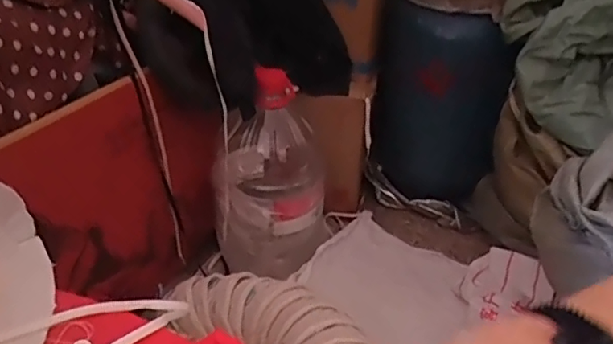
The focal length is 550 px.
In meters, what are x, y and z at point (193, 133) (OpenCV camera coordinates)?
(-0.207, -0.070, 1.008)

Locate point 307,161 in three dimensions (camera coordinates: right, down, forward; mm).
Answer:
(2, -20, 1096)

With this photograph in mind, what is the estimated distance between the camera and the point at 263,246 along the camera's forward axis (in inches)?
44.84

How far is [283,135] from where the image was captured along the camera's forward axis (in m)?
1.051

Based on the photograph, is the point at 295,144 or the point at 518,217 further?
the point at 518,217

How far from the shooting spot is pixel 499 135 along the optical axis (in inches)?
46.92

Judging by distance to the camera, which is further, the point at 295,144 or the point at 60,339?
the point at 295,144

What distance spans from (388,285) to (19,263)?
0.803m

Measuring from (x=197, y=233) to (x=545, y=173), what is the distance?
28.60 inches

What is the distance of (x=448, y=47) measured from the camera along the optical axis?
3.839 feet

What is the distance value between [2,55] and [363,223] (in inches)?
34.09

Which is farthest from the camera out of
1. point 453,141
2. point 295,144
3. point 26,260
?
point 453,141

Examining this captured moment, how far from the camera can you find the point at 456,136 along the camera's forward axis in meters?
1.362

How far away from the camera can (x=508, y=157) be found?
1.153 meters

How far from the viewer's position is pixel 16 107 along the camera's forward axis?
2.184ft

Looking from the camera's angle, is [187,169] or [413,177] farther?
[413,177]

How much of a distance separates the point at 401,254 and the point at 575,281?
0.464m

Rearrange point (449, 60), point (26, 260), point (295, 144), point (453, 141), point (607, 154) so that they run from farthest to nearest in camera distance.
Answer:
point (453, 141)
point (449, 60)
point (295, 144)
point (607, 154)
point (26, 260)

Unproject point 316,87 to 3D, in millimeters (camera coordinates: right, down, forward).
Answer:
(22, -189, 1229)

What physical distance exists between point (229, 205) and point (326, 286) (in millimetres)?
257

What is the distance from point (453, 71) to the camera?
1219 millimetres

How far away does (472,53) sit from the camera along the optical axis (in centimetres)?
115.7

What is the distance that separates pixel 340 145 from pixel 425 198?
1.071 feet
